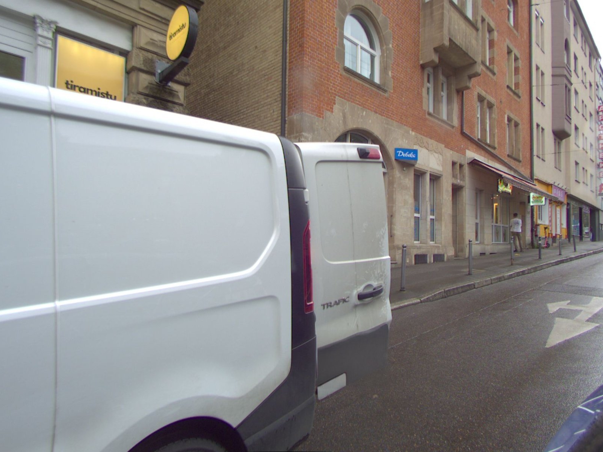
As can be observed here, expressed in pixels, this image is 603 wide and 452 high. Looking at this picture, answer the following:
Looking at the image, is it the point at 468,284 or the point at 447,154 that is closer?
the point at 468,284

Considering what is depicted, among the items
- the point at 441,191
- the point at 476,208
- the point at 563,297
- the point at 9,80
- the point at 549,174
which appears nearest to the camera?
the point at 9,80

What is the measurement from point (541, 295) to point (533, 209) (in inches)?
619

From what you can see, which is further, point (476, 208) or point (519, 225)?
point (519, 225)

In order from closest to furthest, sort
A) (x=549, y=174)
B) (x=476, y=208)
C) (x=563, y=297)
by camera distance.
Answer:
(x=563, y=297), (x=476, y=208), (x=549, y=174)

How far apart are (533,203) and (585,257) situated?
4520mm

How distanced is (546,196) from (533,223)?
1592mm

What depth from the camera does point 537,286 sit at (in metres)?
9.39

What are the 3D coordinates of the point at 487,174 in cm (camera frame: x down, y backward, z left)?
(-218, -1660, -812)

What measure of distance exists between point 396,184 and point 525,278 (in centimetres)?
430

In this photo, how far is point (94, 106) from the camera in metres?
1.31

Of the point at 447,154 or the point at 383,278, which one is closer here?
the point at 383,278

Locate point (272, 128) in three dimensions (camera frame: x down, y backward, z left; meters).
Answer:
(-0.42, -1.67, 0.13)

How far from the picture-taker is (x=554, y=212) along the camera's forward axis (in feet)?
80.4

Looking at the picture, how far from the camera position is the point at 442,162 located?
13507mm

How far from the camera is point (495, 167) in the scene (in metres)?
16.2

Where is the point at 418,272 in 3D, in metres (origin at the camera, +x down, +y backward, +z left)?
(1.16, -9.85, -3.02)

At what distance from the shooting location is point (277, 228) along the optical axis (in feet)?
5.98

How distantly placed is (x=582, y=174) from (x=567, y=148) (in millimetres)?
4344

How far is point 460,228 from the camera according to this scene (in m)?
15.1

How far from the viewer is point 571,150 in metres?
27.9

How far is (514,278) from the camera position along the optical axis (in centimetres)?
1063

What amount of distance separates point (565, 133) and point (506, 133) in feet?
38.8
